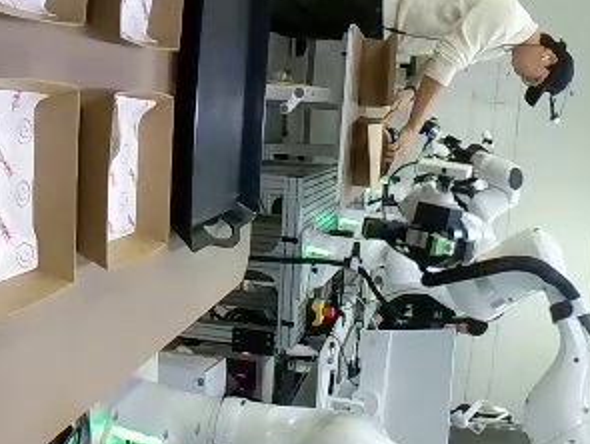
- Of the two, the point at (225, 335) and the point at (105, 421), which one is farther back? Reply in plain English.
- The point at (225, 335) is deeper.
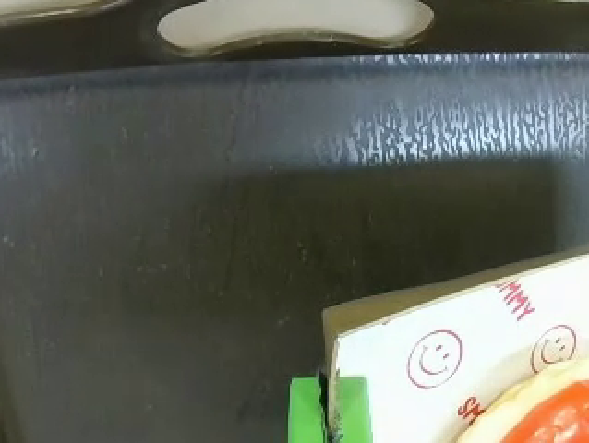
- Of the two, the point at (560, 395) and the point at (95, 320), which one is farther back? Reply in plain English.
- The point at (95, 320) is deeper.
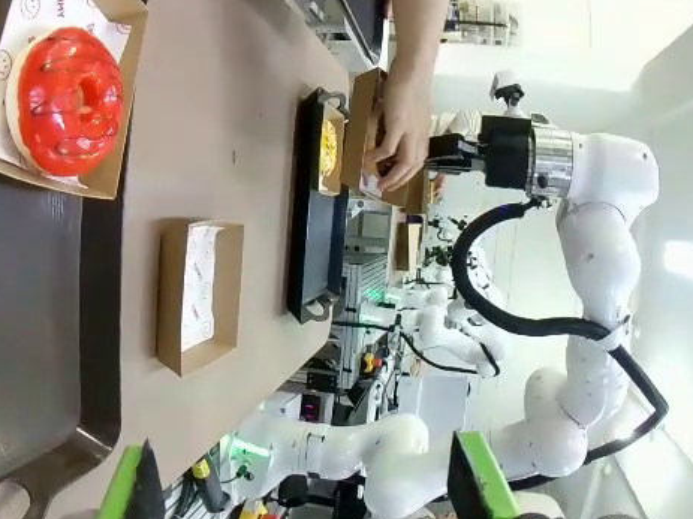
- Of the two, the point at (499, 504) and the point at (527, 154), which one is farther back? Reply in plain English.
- The point at (527, 154) is deeper.
